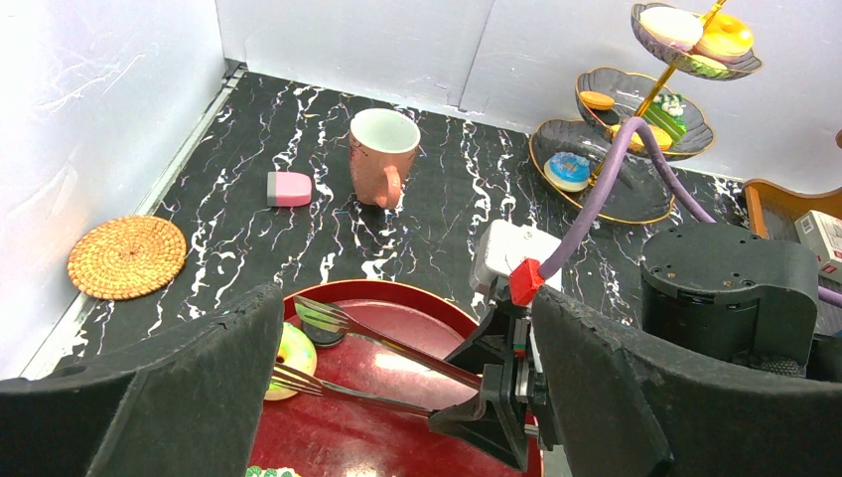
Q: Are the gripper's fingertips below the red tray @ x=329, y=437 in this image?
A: No.
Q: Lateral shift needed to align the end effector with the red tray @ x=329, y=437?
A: Maybe 7.1cm to the left.
